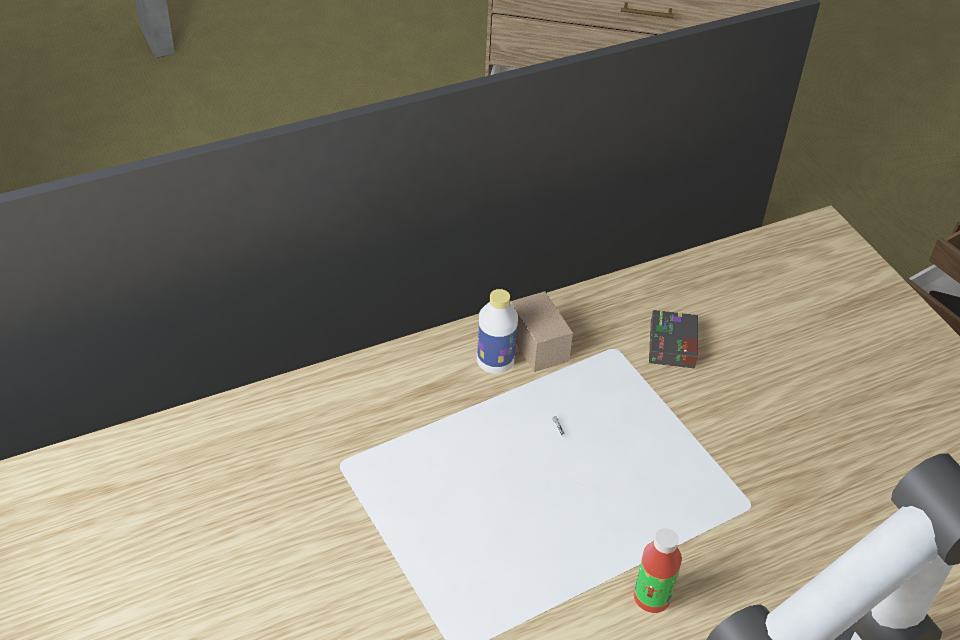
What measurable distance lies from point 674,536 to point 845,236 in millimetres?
864

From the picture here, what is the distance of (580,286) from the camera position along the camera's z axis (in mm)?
2154

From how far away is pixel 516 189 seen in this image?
219.7 centimetres

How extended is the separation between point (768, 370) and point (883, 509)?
0.973 ft

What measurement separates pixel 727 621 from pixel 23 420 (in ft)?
4.00

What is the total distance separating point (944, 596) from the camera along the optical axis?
175.3cm

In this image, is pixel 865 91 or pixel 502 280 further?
pixel 865 91

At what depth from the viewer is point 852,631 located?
1.67 metres

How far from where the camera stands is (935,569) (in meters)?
1.45

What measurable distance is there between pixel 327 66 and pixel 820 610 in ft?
10.16

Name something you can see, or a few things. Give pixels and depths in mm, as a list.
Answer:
- bottle (497, 333): 1943 mm

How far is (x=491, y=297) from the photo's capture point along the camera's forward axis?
1925 mm

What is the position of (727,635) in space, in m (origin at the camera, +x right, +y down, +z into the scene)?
(0.277, 0.353, 1.419)

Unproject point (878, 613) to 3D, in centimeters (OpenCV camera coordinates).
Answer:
(48.9, 36.0, 155.6)

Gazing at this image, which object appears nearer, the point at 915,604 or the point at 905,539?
the point at 905,539

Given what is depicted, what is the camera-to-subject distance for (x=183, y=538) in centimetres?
177.3

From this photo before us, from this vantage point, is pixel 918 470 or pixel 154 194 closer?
pixel 918 470

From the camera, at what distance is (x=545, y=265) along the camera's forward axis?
2370mm
